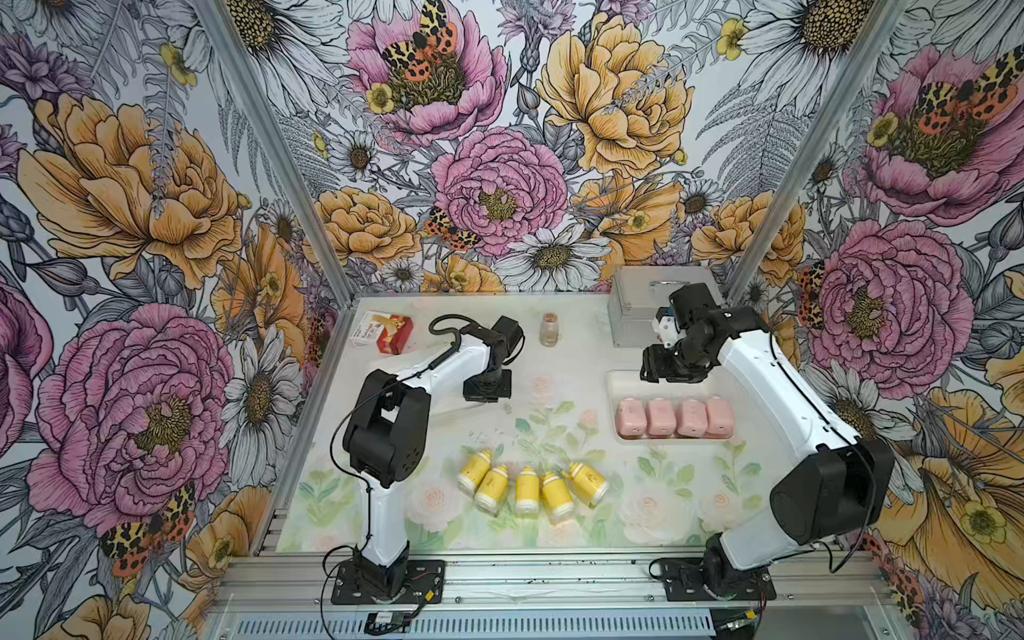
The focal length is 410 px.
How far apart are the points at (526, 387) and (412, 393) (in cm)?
52.7
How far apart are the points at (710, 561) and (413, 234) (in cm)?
99.7
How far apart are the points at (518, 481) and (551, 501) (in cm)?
7.2
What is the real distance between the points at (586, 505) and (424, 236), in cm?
78.9
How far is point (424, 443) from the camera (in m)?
0.563
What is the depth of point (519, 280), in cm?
125.3
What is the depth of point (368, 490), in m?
0.563
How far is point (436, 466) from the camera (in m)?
0.894
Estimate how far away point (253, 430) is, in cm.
85.2
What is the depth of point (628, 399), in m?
0.927
